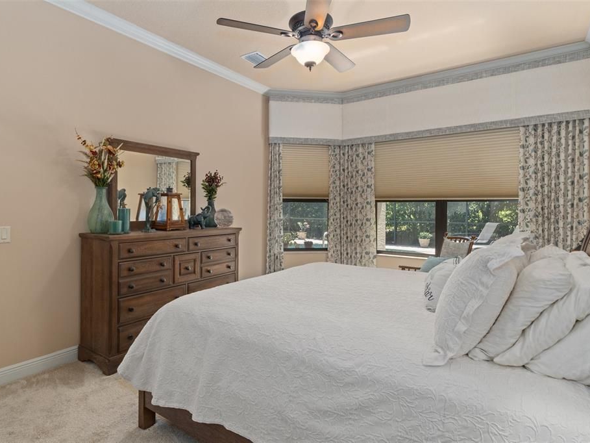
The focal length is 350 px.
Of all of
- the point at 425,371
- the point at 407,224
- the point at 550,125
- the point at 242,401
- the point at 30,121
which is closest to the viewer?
the point at 425,371

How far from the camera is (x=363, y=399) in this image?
1258 millimetres

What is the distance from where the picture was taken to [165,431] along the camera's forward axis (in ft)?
6.53

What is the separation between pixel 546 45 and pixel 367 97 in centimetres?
197

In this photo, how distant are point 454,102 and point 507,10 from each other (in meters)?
1.35

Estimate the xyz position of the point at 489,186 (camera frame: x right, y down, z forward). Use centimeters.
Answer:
(226, -41, 415)

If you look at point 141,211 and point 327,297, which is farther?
point 141,211

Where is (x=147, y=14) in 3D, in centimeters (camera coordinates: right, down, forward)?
(-130, -181, 301)

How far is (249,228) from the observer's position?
4768 mm

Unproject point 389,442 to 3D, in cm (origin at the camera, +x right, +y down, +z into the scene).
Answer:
(32, 75, 119)

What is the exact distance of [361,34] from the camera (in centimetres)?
250

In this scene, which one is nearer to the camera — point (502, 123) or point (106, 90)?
point (106, 90)

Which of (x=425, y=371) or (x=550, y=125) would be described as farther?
(x=550, y=125)

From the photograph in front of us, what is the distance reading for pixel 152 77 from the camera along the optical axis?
3.49m

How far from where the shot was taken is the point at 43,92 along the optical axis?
270 centimetres

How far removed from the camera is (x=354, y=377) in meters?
1.30

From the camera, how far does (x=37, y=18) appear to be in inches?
104

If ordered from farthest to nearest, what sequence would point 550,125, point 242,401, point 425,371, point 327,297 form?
point 550,125 > point 327,297 > point 242,401 > point 425,371

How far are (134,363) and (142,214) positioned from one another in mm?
1782

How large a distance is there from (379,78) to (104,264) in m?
3.81

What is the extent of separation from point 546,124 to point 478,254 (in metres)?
3.23

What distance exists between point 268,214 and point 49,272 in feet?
9.02

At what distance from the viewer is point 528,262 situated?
1681 millimetres
